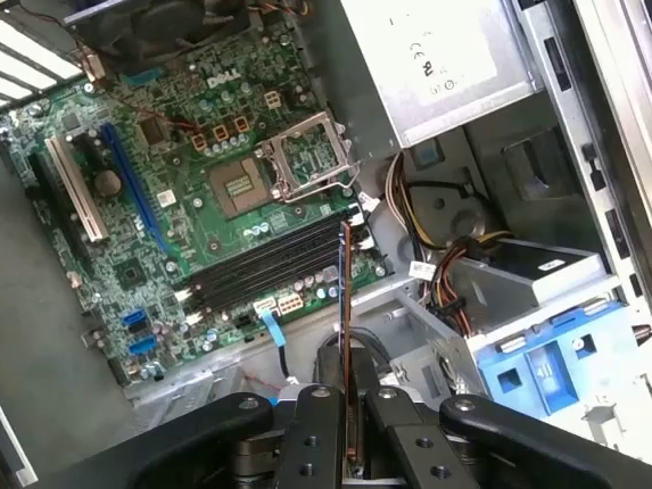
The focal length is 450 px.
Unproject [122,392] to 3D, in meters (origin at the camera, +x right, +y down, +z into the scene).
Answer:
(-0.172, 0.125, 0.373)

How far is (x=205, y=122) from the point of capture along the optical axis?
1.175 ft

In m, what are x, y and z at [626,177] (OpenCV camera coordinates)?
(0.150, -0.033, 0.227)

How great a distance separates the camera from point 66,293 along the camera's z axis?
1.161 feet

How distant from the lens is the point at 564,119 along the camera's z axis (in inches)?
8.95

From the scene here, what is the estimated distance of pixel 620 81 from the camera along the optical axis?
219 mm

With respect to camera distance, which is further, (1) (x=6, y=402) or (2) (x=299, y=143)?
(2) (x=299, y=143)

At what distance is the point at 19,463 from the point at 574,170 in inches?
12.61

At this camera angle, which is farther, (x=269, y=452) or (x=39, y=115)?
(x=39, y=115)

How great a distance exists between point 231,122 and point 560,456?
0.329m

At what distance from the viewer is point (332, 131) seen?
0.344 meters

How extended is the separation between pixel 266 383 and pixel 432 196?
21.9 centimetres

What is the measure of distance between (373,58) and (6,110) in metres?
0.302

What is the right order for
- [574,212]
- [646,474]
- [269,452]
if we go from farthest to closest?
[574,212] > [269,452] > [646,474]

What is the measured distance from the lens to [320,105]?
36.6 cm

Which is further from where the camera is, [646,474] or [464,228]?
[464,228]

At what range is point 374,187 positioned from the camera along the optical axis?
38.4 centimetres

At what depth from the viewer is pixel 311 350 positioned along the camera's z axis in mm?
399

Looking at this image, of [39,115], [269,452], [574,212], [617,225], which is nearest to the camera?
[269,452]

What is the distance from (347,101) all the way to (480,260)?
0.145m

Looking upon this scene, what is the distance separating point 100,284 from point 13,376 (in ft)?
0.360

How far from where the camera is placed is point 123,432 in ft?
1.093

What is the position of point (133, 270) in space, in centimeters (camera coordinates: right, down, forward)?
(-15.8, 2.1, 36.4)
